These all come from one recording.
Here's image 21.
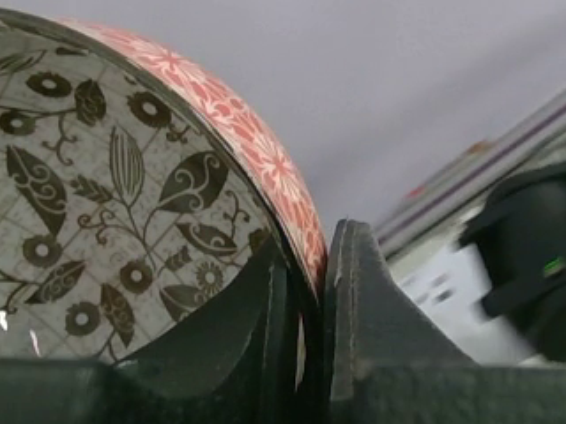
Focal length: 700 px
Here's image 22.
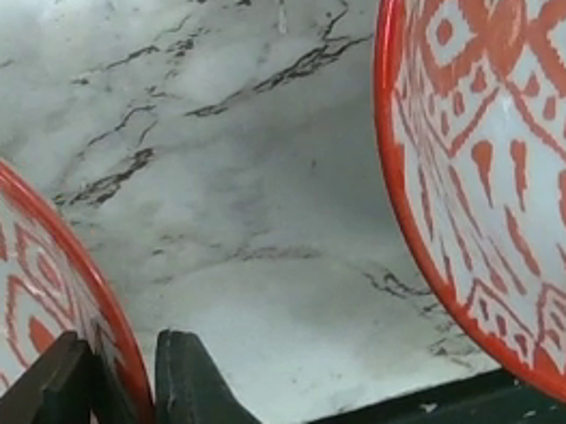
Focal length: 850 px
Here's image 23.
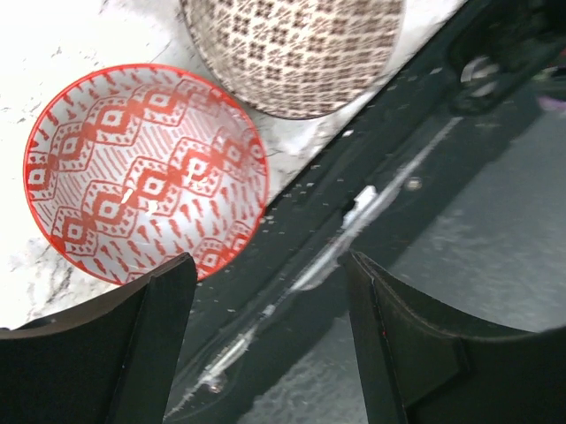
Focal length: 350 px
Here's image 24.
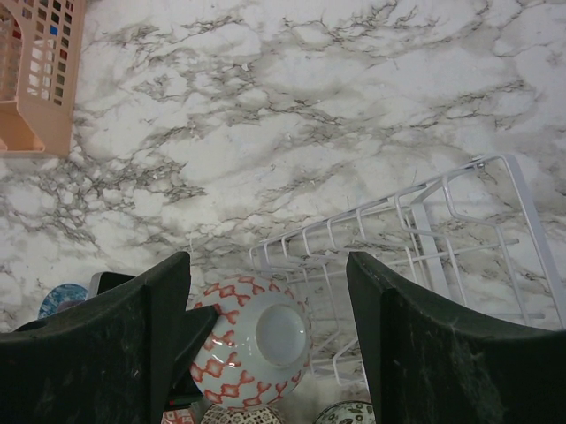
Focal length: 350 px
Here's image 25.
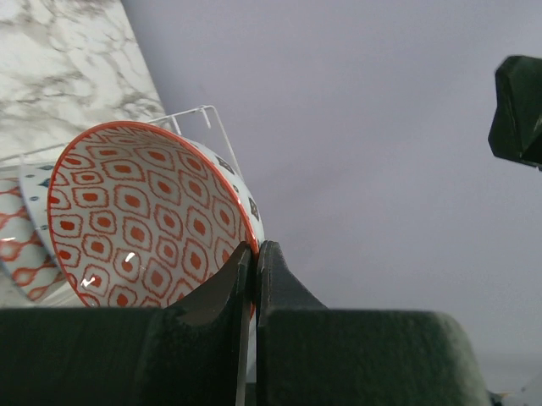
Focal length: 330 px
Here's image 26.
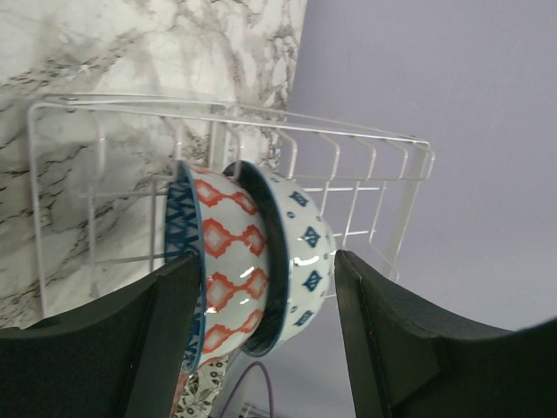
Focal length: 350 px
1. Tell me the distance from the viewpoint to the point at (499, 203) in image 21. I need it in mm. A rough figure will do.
approx. 372 millimetres
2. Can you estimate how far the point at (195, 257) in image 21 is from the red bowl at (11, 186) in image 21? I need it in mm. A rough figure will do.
approx. 51 millimetres
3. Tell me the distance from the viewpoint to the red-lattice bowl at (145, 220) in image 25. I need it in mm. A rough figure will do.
approx. 192 millimetres
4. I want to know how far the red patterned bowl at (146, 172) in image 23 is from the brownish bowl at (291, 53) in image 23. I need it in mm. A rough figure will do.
approx. 120 millimetres
